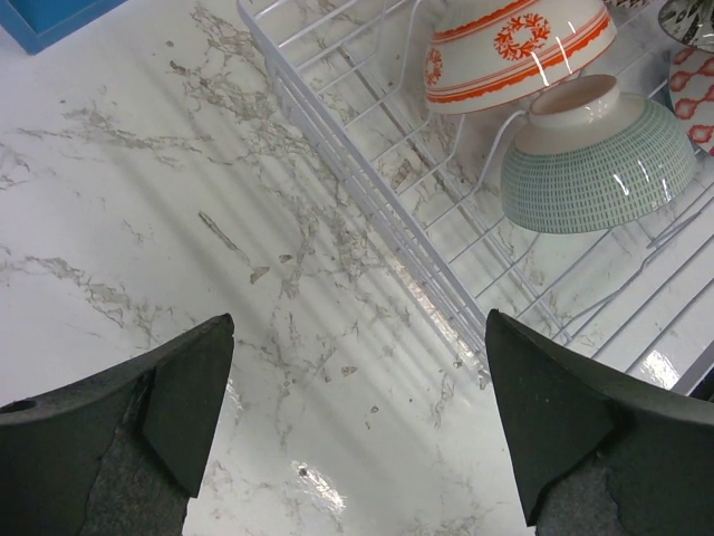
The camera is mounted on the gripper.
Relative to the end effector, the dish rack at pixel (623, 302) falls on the right.
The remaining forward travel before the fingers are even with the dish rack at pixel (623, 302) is 5.0 inches.
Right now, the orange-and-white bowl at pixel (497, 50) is 6.6 inches from the gripper tips.
